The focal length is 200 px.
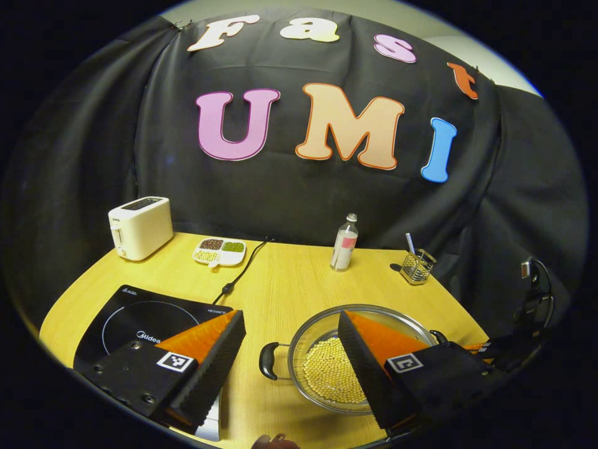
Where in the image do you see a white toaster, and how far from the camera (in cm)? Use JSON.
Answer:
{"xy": [140, 227], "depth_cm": 43.2}

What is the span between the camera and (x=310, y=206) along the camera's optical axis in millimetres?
677

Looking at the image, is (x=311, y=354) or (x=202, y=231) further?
(x=202, y=231)

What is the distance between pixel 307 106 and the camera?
532 mm

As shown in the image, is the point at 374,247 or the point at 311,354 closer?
the point at 311,354

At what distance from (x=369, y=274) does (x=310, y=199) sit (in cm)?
33.6

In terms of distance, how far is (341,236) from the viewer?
0.54 m

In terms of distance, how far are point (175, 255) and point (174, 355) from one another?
1.814ft

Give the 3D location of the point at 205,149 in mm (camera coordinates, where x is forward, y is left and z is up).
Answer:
(602, 325, 303)

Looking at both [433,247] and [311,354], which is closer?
[311,354]

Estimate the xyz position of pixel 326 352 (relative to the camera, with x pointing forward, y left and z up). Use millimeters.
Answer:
(256, -46, -233)

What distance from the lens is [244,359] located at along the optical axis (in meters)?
0.26

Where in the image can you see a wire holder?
(415, 267)

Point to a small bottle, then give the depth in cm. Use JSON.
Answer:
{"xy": [344, 243], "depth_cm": 54.0}

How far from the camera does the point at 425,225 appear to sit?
685 mm

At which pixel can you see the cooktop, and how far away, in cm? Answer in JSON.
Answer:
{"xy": [143, 315], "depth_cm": 23.8}

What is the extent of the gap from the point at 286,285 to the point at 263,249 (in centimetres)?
19.7

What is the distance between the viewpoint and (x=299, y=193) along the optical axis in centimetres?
66.1

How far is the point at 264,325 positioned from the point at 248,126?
642mm

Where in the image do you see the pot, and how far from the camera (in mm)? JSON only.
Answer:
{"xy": [308, 330], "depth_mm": 257}

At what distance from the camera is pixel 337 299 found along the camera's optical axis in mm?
450

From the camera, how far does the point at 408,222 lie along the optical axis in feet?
2.32
